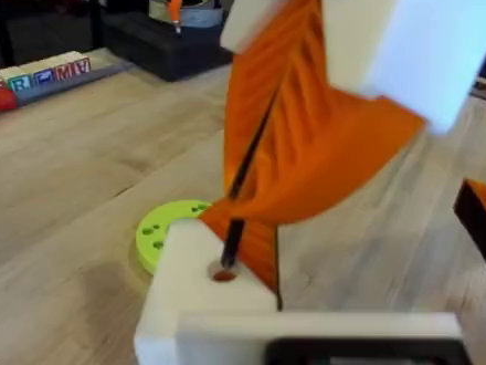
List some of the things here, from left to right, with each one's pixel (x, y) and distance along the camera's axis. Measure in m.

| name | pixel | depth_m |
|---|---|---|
| wooden letter block | [64, 71] | 0.571 |
| wooden letter block | [83, 65] | 0.595 |
| black box | [150, 44] | 0.611 |
| lime green disc | [151, 231] | 0.354 |

